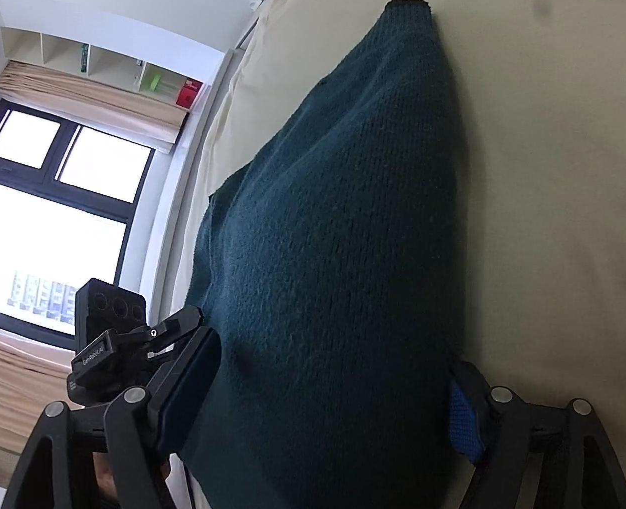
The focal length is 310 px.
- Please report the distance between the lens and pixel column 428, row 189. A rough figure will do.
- 93 millimeters.
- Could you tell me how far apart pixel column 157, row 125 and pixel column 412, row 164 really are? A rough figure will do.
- 2670 millimeters.
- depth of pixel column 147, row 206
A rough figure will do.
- 2340 millimeters.
